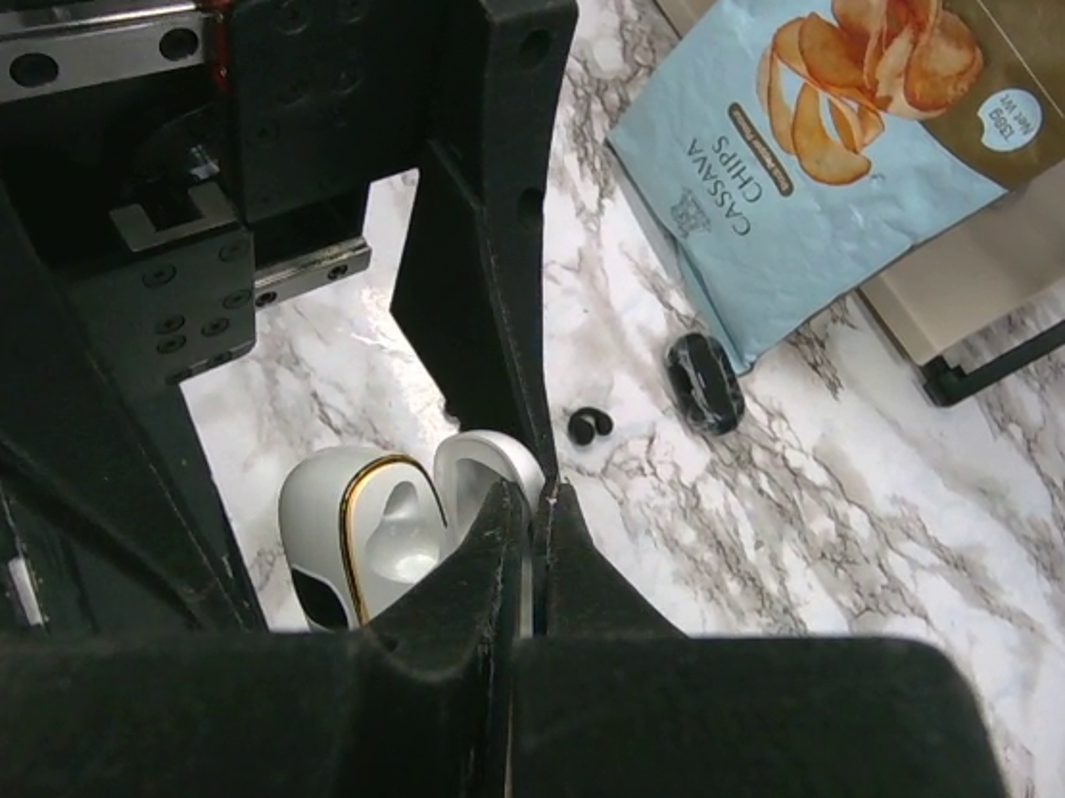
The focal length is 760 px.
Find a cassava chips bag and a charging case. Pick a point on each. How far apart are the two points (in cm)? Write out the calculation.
Cassava chips bag: pixel (879, 81), depth: about 37.8 cm
Charging case: pixel (367, 526), depth: about 13.6 cm
Offset in the image plane: about 26.7 cm
Depth offset = 37.8 - 13.6 = 24.2 cm
Distance = sqrt(offset in the image plane^2 + depth offset^2) = sqrt(26.7^2 + 24.2^2) = 36.0 cm
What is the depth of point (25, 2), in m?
0.102
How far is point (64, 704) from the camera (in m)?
0.032
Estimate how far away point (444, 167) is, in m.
0.154
